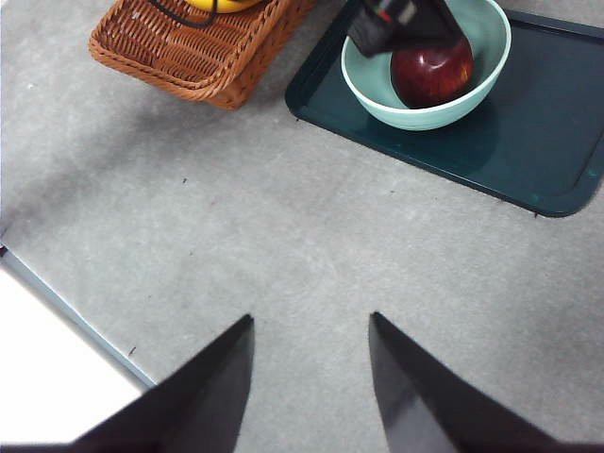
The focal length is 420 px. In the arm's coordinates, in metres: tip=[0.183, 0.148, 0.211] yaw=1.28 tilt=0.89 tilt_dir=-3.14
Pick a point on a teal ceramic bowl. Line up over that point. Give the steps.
Teal ceramic bowl: at (481, 18)
Spot straight below the gripper: (403, 393)
Gap right in the picture ≈ 0.090 m
Gap up in the picture ≈ 0.255 m
Picture right, in the arm's axes = (cos(yaw), sin(yaw)) = (cos(1.28), sin(1.28)) = (0.287, 0.958)
Picture up, in the arm's axes = (-sin(yaw), cos(yaw)) = (-0.958, 0.287)
Move = gap right × picture right + gap up × picture up = 0.090 × (0.287, 0.958) + 0.255 × (-0.958, 0.287) = (-0.218, 0.159) m
New position = tip + move = (0.183, 0.148) + (-0.218, 0.159) = (-0.035, 0.307) m
Length of the move = √((-0.218)² + 0.159²) = 0.270 m
Lined up before moving (within 0.02 m)? 0.270 ≥ 0.02, so no
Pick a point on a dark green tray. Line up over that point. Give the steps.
Dark green tray: at (529, 148)
Spot straight below the gripper: (403, 393)
Gap right in the picture ≈ 0.110 m
Gap up in the picture ≈ 0.167 m
Picture right, in the arm's axes = (cos(yaw), sin(yaw)) = (cos(1.28), sin(1.28)) = (0.287, 0.958)
Picture up, in the arm's axes = (-sin(yaw), cos(yaw)) = (-0.958, 0.287)
Move = gap right × picture right + gap up × picture up = 0.110 × (0.287, 0.958) + 0.167 × (-0.958, 0.287) = (-0.128, 0.153) m
New position = tip + move = (0.183, 0.148) + (-0.128, 0.153) = (0.055, 0.301) m
Length of the move = √((-0.128)² + 0.153²) = 0.199 m
Lined up before moving (within 0.02 m)? 0.199 ≥ 0.02, so no
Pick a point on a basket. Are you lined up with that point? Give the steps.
Basket: at (128, 35)
Spot straight below the gripper: (403, 393)
Gap right in the picture ≈ -0.246 m
Gap up in the picture ≈ 0.353 m
Picture right, in the arm's axes = (cos(yaw), sin(yaw)) = (cos(1.28), sin(1.28)) = (0.287, 0.958)
Picture up, in the arm's axes = (-sin(yaw), cos(yaw)) = (-0.958, 0.287)
Move = gap right × picture right + gap up × picture up = -0.246 × (0.287, 0.958) + 0.353 × (-0.958, 0.287) = (-0.409, -0.134) m
New position = tip + move = (0.183, 0.148) + (-0.409, -0.134) = (-0.226, 0.014) m
Length of the move = √((-0.409)² + (-0.134)²) = 0.430 m
Lined up (within 0.02 m)? 0.430 ≥ 0.02, so no
